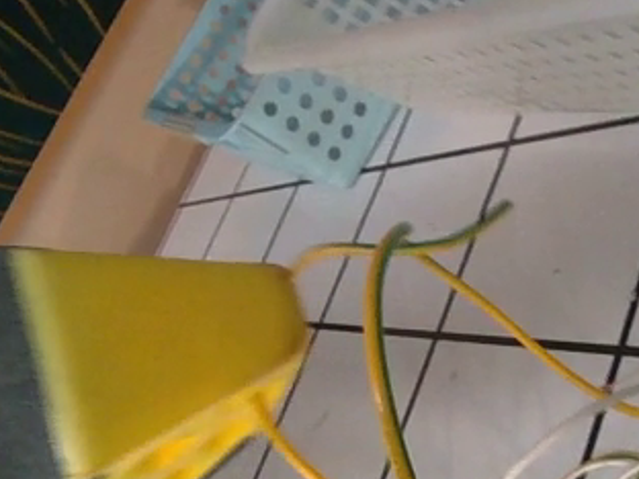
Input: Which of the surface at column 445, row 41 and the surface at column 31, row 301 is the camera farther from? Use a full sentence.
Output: Of the surface at column 445, row 41 and the surface at column 31, row 301, the one sitting further away is the surface at column 445, row 41.
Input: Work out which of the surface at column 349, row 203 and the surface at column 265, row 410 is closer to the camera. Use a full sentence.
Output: Of the surface at column 265, row 410 and the surface at column 349, row 203, the one nearer the lens is the surface at column 265, row 410.
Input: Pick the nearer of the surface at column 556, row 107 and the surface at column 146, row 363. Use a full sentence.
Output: Of the surface at column 556, row 107 and the surface at column 146, row 363, the lower depth value goes to the surface at column 146, row 363.
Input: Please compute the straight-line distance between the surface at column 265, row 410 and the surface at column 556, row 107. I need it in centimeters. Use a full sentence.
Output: The distance separating the surface at column 265, row 410 and the surface at column 556, row 107 is roughly 25.0 cm.
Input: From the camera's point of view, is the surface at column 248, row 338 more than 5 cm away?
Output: Yes.
